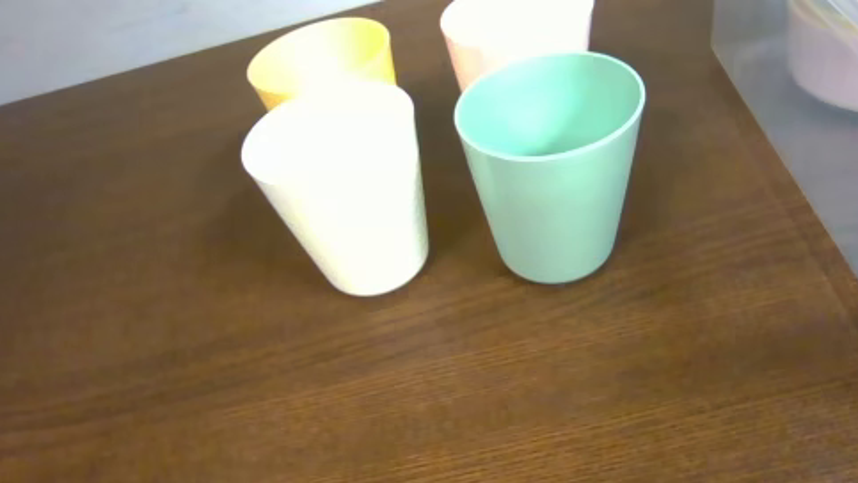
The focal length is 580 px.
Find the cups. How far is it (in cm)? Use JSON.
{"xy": [549, 164], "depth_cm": 21.2}
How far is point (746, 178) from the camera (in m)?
0.304
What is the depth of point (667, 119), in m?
0.348
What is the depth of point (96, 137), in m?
0.478
